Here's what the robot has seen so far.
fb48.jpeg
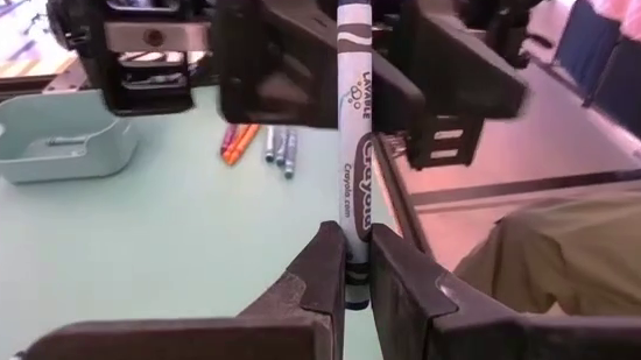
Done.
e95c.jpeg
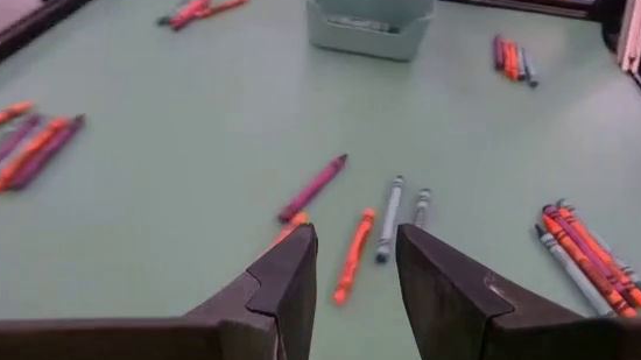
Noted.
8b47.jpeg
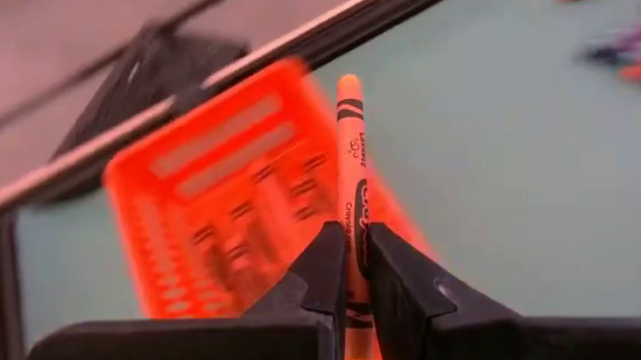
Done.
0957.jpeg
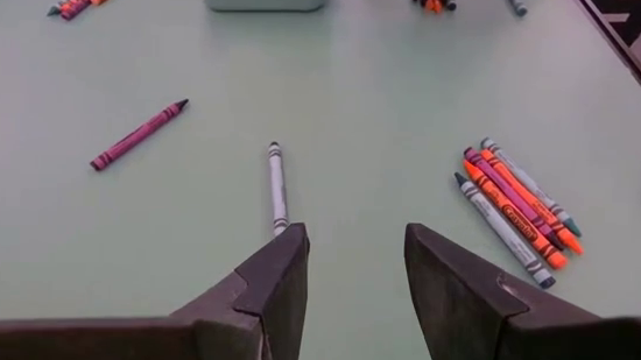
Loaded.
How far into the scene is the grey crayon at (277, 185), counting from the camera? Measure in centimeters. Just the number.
27.6

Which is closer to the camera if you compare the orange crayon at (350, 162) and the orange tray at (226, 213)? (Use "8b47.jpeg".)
orange crayon

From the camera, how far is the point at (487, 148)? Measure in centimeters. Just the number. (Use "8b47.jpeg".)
23.6

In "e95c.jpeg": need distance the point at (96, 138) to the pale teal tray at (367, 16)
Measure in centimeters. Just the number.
37.1

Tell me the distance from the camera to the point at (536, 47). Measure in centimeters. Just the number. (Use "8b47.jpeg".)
26.0

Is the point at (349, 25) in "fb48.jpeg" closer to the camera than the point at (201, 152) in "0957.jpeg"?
yes

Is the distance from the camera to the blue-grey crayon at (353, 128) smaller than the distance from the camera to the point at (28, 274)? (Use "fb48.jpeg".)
yes

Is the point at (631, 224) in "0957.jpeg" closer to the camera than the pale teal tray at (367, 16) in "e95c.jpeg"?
yes

